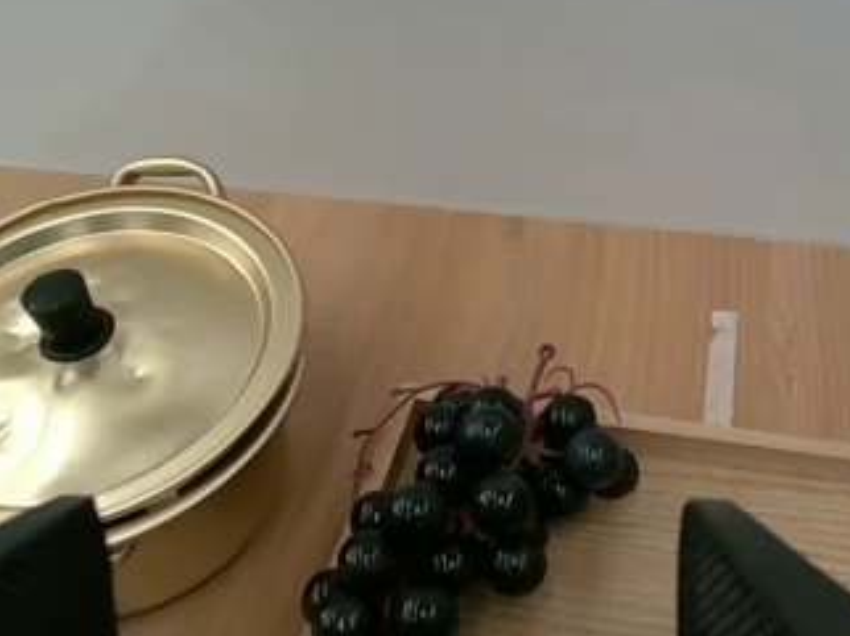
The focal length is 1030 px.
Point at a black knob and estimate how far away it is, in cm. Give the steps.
Position in the image: (75, 325)
Opposite edges: (51, 273), (85, 356)
Size in pixels = √((85 − 51)² + (356 − 273)²) = 90 px
True size ≈ 3.2 cm
Distance from the camera = focal length × true size / size in pixels = 1030 × 3.2 / 90 = 36.6 cm
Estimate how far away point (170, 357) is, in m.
0.37
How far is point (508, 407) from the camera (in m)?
0.38
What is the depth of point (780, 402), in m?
0.44
